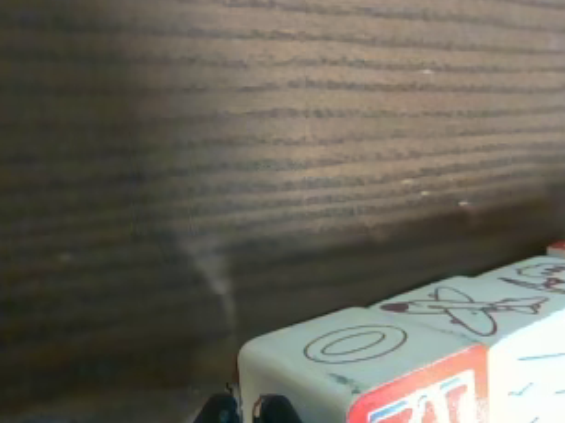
| farther from viewpoint the spot at [335, 87] vs the spot at [475, 41] | spot at [475, 41] |
| the spot at [144, 363] range from camera (cm) | 9.6 |
| nearest to cam (the spot at [278, 103]|the spot at [100, 17]) | spot at [100, 17] |
